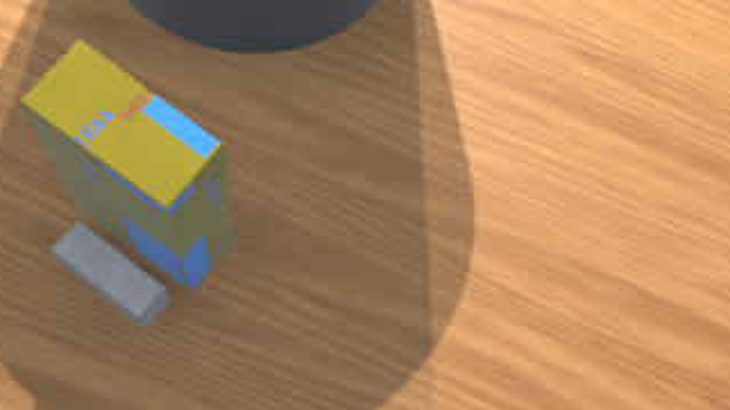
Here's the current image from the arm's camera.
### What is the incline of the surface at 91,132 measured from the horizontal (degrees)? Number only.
0

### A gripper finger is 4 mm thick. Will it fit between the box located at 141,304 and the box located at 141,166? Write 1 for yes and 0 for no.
1

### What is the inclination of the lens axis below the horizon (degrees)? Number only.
70

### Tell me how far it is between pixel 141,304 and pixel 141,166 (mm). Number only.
103

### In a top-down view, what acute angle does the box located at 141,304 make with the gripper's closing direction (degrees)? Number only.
38

